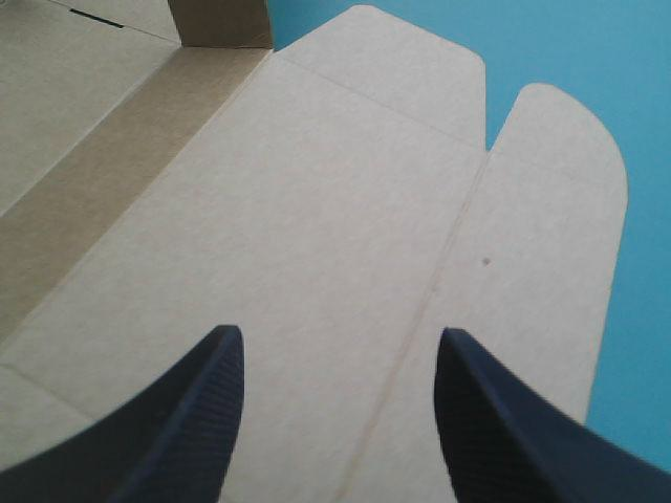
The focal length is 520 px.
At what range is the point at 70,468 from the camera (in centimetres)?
6.5

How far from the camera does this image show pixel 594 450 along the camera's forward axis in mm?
73

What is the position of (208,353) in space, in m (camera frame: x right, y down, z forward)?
(-0.025, 0.025, 0.101)

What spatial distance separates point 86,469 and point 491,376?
0.067 meters

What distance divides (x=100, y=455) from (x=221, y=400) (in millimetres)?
34

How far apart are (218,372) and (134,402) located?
0.056 ft

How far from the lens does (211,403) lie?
0.312 feet

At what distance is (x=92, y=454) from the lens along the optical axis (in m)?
0.069

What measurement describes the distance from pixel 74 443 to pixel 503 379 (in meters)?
0.071

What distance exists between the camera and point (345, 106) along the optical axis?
31.4 cm

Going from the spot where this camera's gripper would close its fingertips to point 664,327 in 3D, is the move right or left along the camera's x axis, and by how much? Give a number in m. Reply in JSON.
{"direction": "right", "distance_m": 0.153}

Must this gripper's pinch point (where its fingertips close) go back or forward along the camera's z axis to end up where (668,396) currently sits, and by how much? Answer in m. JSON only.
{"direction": "forward", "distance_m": 0.105}

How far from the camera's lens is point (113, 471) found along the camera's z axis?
0.065 meters

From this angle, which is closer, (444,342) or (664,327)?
(444,342)

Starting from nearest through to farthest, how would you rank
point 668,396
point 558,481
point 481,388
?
point 558,481
point 481,388
point 668,396

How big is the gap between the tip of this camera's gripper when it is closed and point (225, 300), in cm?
12.7

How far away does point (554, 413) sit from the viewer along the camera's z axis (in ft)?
0.277

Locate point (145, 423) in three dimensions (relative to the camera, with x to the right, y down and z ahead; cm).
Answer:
(-2.8, 2.9, 7.8)

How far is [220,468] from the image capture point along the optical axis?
0.342ft

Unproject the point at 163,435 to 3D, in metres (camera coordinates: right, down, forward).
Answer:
(-0.024, 0.030, 0.075)

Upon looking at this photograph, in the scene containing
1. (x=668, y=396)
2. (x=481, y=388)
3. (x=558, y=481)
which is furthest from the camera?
(x=668, y=396)

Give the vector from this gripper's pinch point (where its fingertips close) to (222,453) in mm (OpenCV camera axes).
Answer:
(-24, 13, -18)

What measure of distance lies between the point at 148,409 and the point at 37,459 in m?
0.017

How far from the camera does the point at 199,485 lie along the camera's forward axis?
0.293 feet
